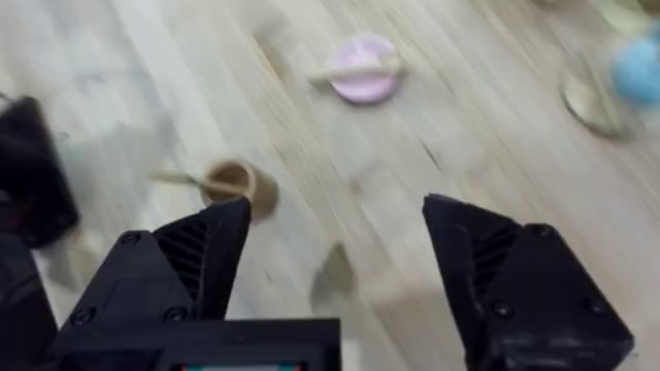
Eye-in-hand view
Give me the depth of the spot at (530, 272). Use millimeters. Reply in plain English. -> The depth of the spot at (530, 272) is 132 millimeters.
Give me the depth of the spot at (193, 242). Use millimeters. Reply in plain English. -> The depth of the spot at (193, 242) is 157 millimeters.
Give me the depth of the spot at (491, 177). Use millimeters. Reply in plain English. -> The depth of the spot at (491, 177) is 374 millimeters.
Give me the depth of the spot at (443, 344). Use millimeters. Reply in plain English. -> The depth of the spot at (443, 344) is 351 millimeters.
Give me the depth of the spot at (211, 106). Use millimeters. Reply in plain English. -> The depth of the spot at (211, 106) is 447 millimeters.
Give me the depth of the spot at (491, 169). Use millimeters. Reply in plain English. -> The depth of the spot at (491, 169) is 376 millimeters.
